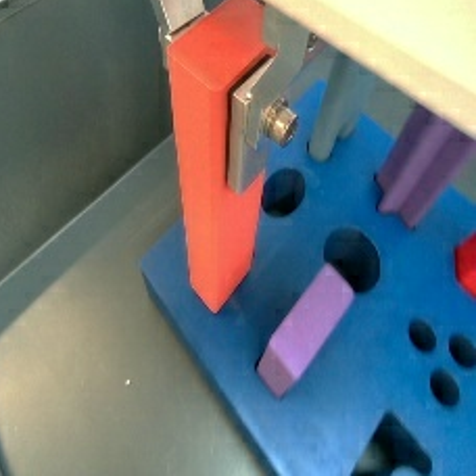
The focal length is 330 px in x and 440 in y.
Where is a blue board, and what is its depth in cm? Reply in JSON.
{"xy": [368, 372], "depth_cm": 21.5}
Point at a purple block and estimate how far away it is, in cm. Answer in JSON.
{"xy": [301, 335], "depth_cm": 17.5}
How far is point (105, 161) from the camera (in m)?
0.324
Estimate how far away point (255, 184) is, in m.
0.163
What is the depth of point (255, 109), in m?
0.110
